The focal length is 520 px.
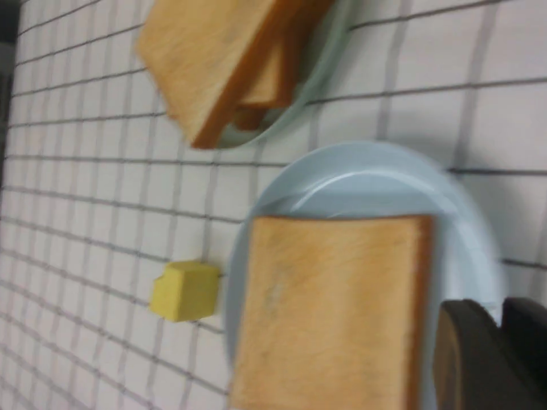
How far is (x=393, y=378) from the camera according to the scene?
251 millimetres

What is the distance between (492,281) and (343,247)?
77 mm

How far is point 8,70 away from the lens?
919 millimetres

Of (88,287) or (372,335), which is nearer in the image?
(372,335)

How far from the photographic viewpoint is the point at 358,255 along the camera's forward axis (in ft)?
0.889

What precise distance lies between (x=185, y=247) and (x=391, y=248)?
0.202 m

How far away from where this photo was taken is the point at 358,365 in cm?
26.4

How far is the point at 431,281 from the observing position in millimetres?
253

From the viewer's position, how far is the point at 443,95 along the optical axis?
0.858 feet

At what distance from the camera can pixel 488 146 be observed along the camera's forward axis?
24.4cm

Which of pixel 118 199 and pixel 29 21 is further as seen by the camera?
pixel 29 21

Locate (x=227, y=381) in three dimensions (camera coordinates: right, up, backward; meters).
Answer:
(-0.033, -0.126, -0.367)

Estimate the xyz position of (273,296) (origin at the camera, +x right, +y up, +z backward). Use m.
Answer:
(0.000, -0.055, -0.309)

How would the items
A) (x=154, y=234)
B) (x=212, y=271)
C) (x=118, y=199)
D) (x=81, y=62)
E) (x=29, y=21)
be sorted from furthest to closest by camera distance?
(x=29, y=21) → (x=81, y=62) → (x=118, y=199) → (x=154, y=234) → (x=212, y=271)

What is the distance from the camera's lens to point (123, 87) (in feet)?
1.639

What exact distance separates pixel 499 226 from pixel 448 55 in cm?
9.0

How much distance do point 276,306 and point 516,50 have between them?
0.184 metres

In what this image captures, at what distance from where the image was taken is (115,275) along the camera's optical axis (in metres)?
0.488

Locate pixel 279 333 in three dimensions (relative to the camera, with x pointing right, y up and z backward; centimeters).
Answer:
(0.4, -7.6, -30.2)

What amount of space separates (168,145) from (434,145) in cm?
24.4

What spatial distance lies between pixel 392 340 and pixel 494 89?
0.130 m

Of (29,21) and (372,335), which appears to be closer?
(372,335)

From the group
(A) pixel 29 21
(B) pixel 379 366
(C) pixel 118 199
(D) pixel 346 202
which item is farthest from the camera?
(A) pixel 29 21
